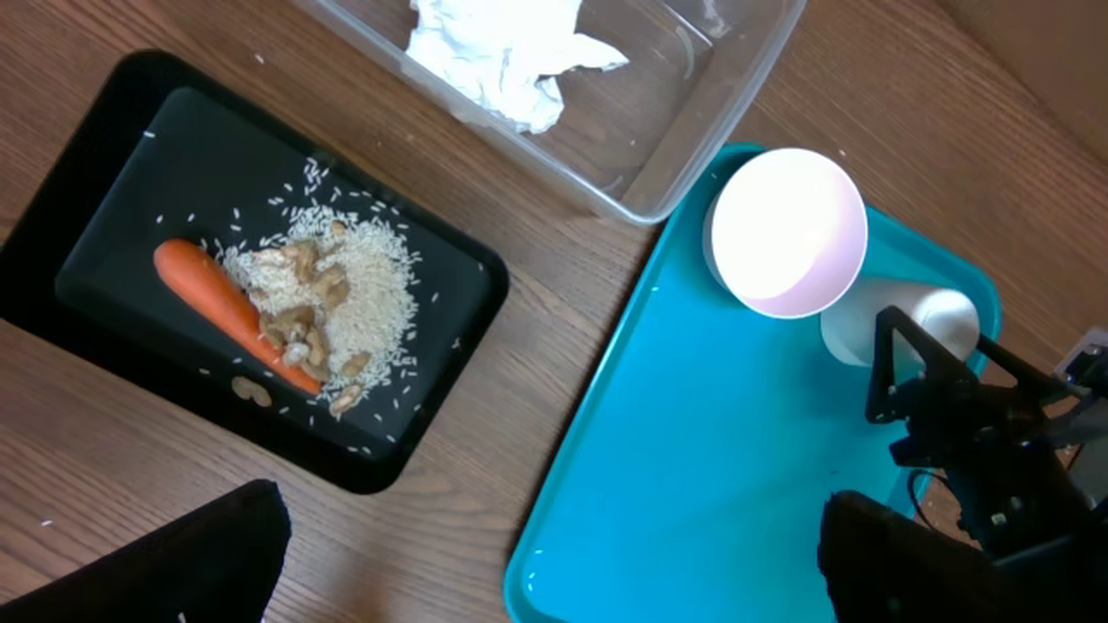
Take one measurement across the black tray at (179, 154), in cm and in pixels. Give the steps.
Real size ≈ 19.9 cm
Edges: (175, 402), (327, 152)
Size in the image = √((327 - 175)² + (402 - 152)²) = 293 px
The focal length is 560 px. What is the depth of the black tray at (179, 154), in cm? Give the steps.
Depth = focal length · real size / size in the image = 560 · 19.9 / 293 = 38.0 cm
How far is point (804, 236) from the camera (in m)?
0.431
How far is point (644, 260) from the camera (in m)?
0.432
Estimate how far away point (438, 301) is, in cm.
40.6
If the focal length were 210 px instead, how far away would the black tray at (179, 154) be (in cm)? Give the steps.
Depth = focal length · real size / size in the image = 210 · 19.9 / 293 = 14.3 cm
